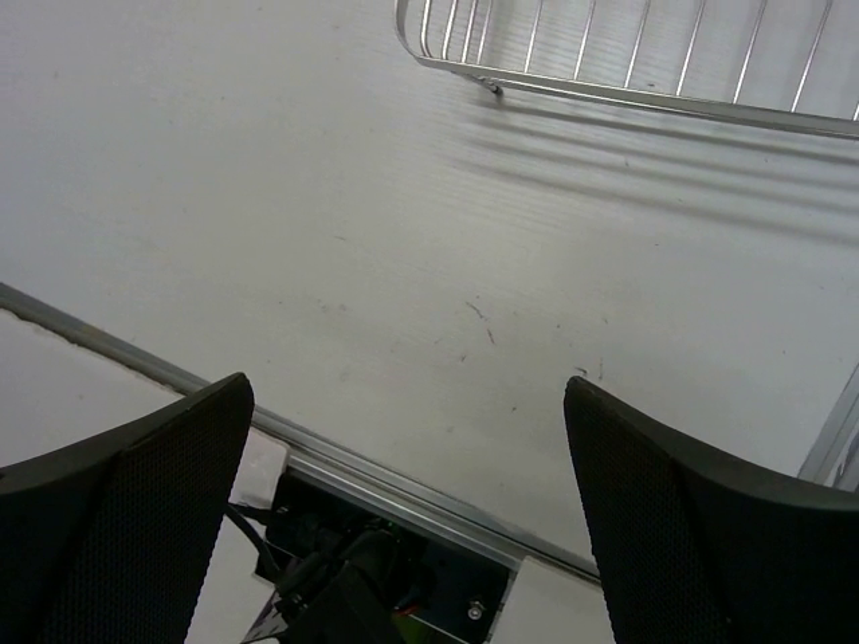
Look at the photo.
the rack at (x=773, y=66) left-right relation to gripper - right
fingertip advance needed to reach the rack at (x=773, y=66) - 0.230 meters
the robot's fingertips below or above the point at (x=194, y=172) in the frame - below
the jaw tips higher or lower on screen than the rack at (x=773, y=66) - lower
